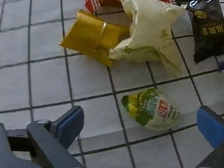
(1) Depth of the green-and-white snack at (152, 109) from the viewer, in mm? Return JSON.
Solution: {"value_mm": 172}
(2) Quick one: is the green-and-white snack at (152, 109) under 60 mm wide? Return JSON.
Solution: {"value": true}
